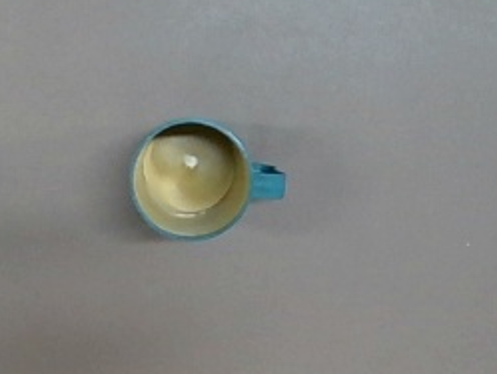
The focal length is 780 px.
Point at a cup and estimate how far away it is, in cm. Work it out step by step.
Position in the image: (190, 181)
Endpoints: (140, 211), (244, 147)
Span in the image = sqrt((244 - 140)^2 + (211 - 147)^2) = 122 px
Actual span ≈ 8.9 cm
Distance = focal length * actual span / span in the image = 780 * 8.9 / 122 = 56.9 cm
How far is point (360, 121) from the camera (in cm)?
59.7
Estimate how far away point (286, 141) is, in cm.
60.2
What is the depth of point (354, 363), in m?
0.641
